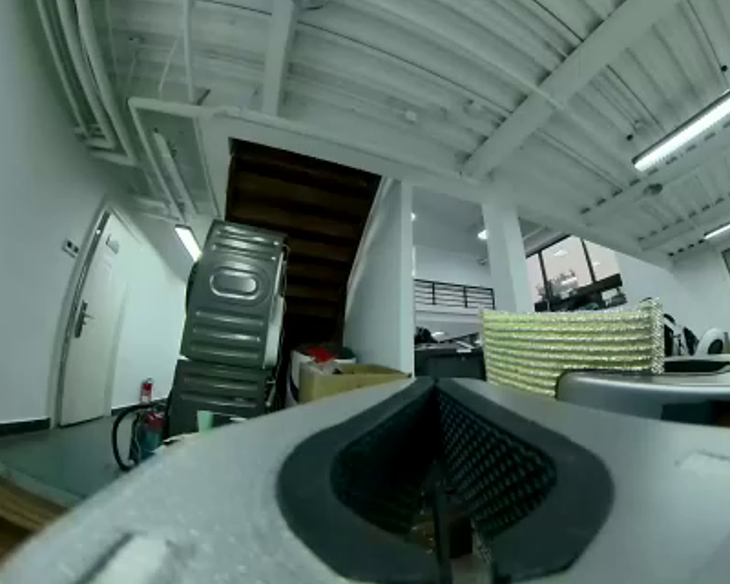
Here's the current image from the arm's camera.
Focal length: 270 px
The spot at pixel column 387, row 362 is at a depth of 1.96 meters.
The spot at pixel column 302, row 462 is at a depth of 0.06 meters.
The spot at pixel column 271, row 302 is at a depth of 1.69 meters.
